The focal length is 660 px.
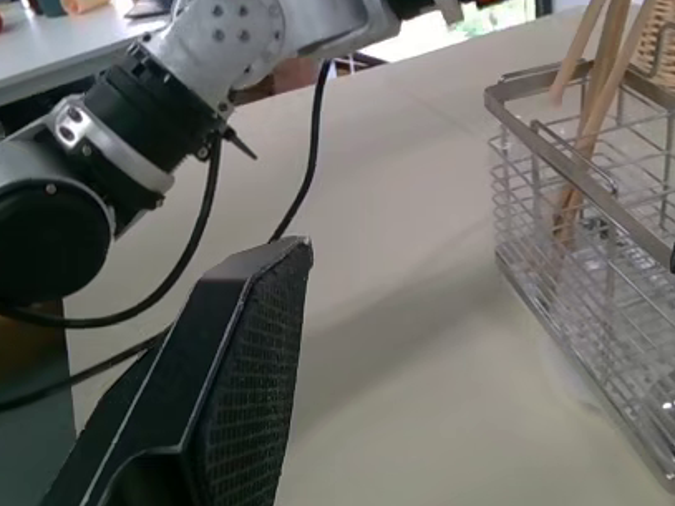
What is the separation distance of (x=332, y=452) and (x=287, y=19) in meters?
0.222

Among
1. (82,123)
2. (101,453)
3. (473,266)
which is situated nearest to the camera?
(101,453)

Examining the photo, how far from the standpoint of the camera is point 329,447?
0.353 m

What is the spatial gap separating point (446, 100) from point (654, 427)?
471 mm

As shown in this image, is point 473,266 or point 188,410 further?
point 473,266

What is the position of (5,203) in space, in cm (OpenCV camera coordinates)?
(-13.5, -2.1, 27.9)

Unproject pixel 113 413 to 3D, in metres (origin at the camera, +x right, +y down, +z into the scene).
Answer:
(-0.021, 0.015, 0.064)

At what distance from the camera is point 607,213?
0.822 feet

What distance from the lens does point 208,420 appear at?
63mm

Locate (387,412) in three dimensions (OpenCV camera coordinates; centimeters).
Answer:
(2.8, 8.7, 36.4)

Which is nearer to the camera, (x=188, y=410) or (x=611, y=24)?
(x=188, y=410)

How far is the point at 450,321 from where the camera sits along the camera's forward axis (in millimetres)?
412

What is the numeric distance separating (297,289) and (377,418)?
281mm

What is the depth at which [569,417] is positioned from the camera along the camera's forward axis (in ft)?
1.098

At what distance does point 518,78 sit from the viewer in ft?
1.131

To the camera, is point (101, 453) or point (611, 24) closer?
point (101, 453)

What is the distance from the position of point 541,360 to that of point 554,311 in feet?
0.118

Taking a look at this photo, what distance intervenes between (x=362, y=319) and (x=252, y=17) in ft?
0.671

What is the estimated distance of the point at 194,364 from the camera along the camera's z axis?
0.218 feet

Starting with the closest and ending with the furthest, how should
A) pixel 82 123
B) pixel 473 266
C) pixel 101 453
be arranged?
pixel 101 453 → pixel 82 123 → pixel 473 266

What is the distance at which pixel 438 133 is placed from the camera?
63.6 cm

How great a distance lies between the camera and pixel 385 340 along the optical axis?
410mm

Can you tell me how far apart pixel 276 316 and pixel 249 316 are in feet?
0.033
